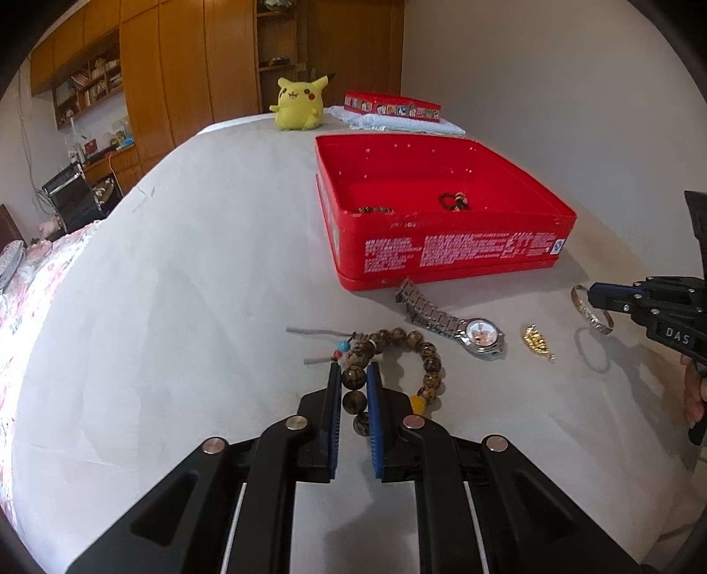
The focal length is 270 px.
- closer one (the bed seen at (177, 265), the wristwatch seen at (480, 338)): The wristwatch.
- the spot at (272, 74) or the spot at (488, 203) farther away: The spot at (272, 74).
- deeper of the spot at (528, 288) and the spot at (184, 104): The spot at (184, 104).
- the spot at (169, 369) compared to the spot at (271, 437), nearer: The spot at (271, 437).
